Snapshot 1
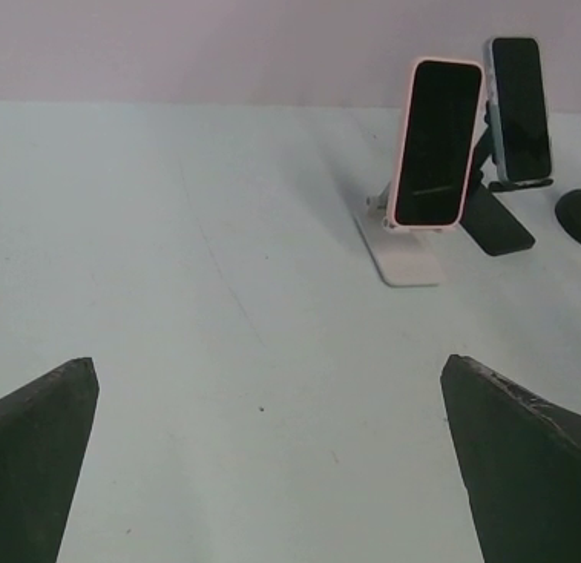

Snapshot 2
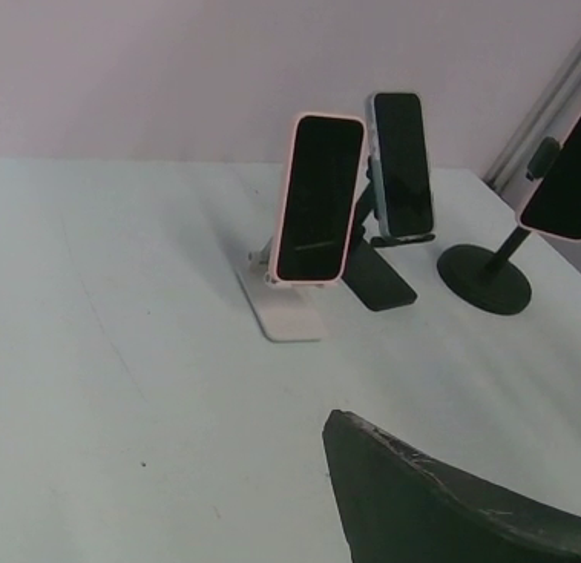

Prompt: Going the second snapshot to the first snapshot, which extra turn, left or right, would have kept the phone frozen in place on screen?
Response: right

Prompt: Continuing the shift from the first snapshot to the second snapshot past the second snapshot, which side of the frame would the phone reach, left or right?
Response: left

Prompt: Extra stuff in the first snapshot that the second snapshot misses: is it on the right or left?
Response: left

